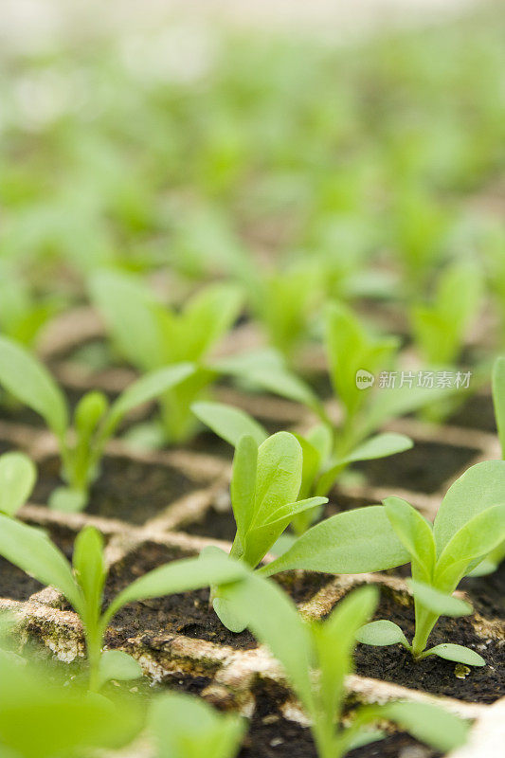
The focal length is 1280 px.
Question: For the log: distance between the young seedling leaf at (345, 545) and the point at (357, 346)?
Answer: about 79 millimetres

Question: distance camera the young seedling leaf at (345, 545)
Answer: about 258 millimetres

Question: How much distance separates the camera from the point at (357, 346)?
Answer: about 324 millimetres

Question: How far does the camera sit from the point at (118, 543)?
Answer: about 294 millimetres

